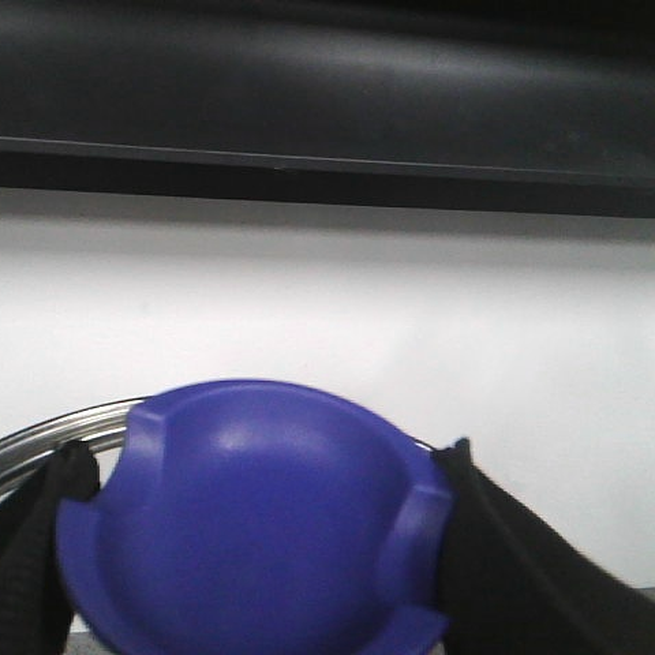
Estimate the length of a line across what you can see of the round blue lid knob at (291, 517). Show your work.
Real size ~ 5.7 cm
Opposite edges: (57, 517), (446, 517)
Apparent size = 446 - 57 = 389 px
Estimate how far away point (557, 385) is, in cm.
46.3
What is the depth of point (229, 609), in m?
0.101
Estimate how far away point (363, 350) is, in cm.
42.9
